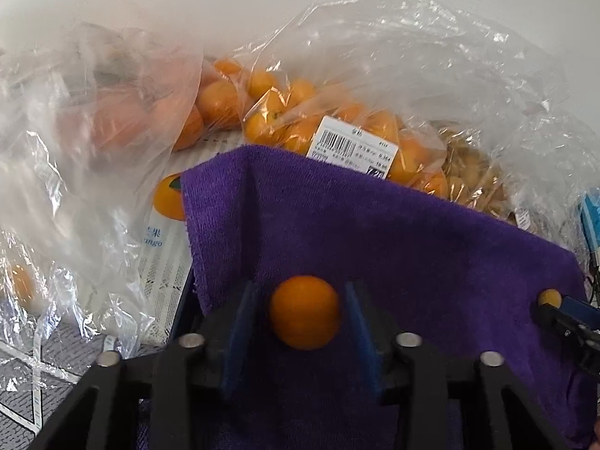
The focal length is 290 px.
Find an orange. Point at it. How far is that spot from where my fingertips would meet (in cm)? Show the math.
Where the fingertips would meet: pixel (299, 287), depth ≈ 13.1 cm
Orange: pixel (305, 309), depth ≈ 11.7 cm
Ahead = object depth − fingertip depth = 11.7 − 13.1 = -1.4 cm
Right of the fingertips ≈ 0.3 cm
Down from the fingertips ≈ 0.6 cm
Total distance = √(ahead² + right² + down²) = √((-1.4)² + 0.3² + 0.6²) = 1.6 cm
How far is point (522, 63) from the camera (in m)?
0.171
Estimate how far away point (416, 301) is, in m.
0.159
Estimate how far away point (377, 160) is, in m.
0.192
